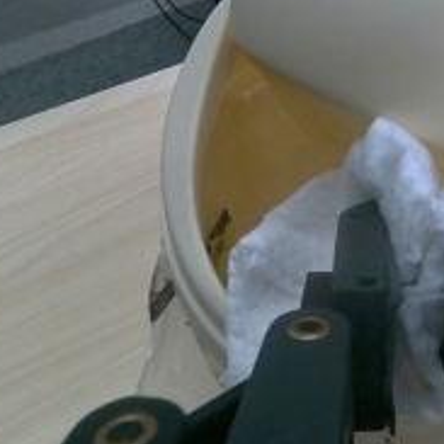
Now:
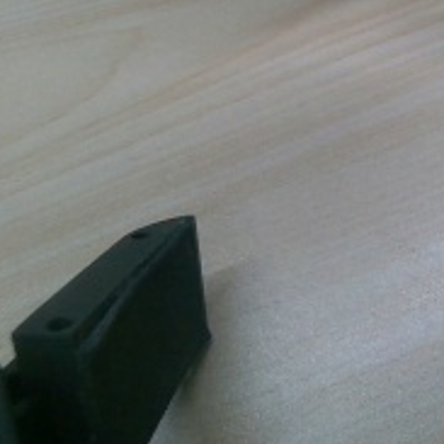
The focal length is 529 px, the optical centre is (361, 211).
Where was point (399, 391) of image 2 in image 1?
out of view
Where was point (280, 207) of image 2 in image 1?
out of view
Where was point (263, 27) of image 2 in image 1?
out of view
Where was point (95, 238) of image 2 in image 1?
out of view
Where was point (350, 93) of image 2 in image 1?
out of view
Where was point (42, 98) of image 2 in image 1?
out of view
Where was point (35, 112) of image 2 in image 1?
out of view
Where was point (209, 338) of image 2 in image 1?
out of view
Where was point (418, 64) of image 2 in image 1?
out of view
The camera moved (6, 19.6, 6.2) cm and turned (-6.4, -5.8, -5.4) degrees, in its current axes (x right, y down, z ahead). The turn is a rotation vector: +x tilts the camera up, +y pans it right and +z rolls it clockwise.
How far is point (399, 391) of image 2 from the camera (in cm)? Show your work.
Match in image 1: out of view, so can't triangulate
Depth ≈ 10.0 cm
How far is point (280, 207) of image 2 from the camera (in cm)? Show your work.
Match in image 1: out of view, so can't triangulate
Depth ≈ 11.9 cm
